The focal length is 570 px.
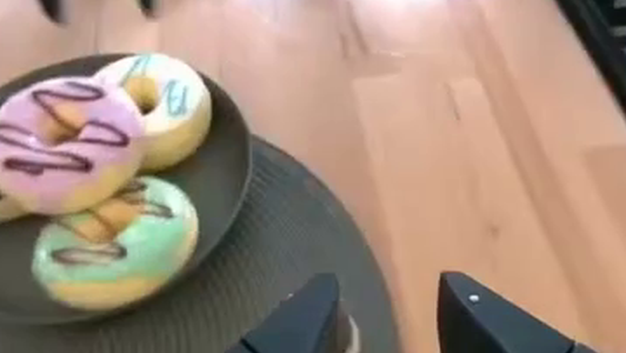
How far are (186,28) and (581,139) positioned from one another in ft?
1.079

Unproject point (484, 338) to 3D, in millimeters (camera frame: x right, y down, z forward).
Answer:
(24, 23, 78)

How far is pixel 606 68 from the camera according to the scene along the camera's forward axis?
1.487 feet

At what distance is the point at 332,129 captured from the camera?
0.400 meters

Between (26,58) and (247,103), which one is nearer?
(247,103)

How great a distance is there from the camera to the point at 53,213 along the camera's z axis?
0.312 metres

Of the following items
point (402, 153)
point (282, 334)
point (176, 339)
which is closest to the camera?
point (282, 334)

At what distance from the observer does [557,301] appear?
12.41 inches

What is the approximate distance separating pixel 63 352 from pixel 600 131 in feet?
1.234

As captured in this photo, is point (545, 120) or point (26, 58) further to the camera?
point (26, 58)

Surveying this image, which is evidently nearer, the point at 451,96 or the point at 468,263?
the point at 468,263

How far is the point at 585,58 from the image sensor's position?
452mm

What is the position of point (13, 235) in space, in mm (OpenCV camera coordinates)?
(-182, 36, 347)

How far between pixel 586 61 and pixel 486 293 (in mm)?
418

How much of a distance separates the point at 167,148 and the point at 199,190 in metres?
0.033

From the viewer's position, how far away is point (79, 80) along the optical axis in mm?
343

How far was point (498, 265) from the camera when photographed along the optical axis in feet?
1.084

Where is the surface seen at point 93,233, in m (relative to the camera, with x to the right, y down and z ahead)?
(-0.116, 0.031, 0.301)

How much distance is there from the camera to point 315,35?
0.471m

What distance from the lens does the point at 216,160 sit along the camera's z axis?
1.233 ft

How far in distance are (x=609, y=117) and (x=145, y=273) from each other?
0.339 meters

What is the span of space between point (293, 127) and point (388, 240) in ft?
0.369

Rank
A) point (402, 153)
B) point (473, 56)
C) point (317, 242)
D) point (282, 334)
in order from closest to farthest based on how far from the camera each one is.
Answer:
1. point (282, 334)
2. point (317, 242)
3. point (402, 153)
4. point (473, 56)
